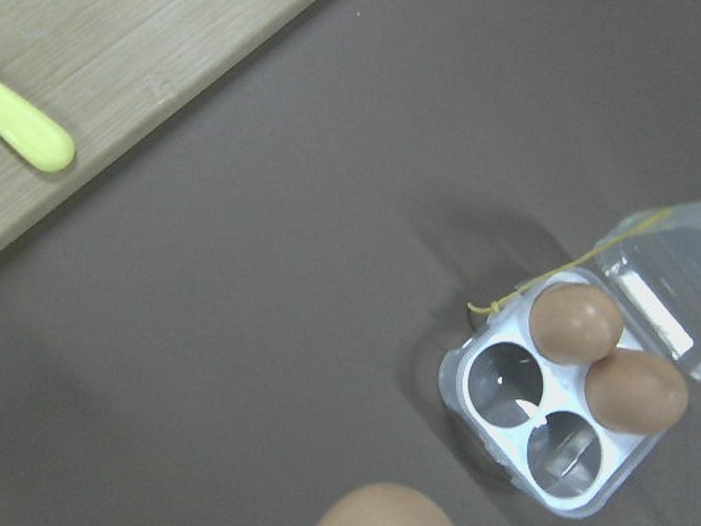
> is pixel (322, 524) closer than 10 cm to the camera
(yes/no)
no
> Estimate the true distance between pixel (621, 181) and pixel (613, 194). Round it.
1 cm
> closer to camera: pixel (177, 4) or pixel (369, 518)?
pixel (369, 518)
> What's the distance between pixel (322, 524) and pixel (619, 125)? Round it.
33 cm
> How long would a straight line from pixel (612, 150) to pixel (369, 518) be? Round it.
31 cm
